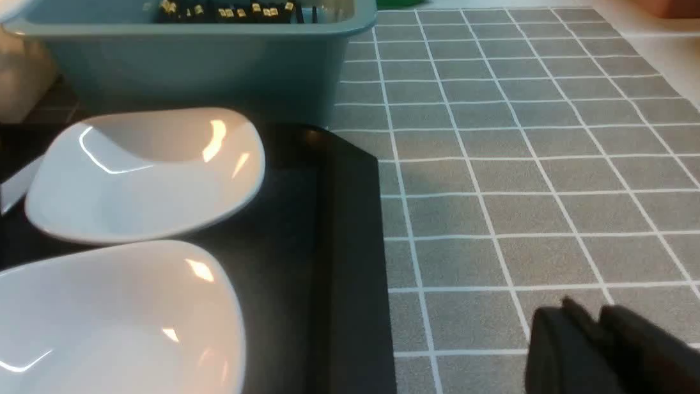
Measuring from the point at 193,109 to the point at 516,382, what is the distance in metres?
0.282

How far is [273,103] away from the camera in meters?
0.423

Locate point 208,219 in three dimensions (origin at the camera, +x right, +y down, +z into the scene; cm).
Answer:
(-7.5, 1.2, 31.1)

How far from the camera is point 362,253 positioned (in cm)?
29.2

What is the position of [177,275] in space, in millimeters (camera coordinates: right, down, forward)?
(-82, 38, 281)

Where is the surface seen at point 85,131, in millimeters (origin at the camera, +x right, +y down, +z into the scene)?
(-174, -43, 389)

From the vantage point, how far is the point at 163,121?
0.409m

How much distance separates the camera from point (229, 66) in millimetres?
392

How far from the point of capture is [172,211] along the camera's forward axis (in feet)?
1.145

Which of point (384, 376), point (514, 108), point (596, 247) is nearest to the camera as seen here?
point (384, 376)

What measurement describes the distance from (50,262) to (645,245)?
1.067 feet

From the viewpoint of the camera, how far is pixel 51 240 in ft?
1.076

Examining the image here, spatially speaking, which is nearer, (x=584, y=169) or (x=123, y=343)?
(x=123, y=343)

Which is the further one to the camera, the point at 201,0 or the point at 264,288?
the point at 201,0

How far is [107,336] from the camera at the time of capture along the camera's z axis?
0.892 ft

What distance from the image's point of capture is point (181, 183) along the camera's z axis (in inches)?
14.73

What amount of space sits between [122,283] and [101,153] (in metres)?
0.135

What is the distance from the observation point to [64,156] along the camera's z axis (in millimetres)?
369

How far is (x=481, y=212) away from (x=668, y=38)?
0.427 metres

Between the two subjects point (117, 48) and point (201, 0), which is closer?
point (117, 48)

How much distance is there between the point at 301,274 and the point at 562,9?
0.553 metres

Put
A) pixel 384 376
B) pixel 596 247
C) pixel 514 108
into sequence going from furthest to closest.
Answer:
pixel 514 108
pixel 596 247
pixel 384 376

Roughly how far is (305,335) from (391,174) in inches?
5.95
